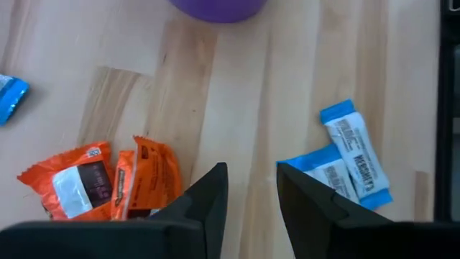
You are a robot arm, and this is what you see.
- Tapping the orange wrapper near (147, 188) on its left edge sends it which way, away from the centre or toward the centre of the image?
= toward the centre
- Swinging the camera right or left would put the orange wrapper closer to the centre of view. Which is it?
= left
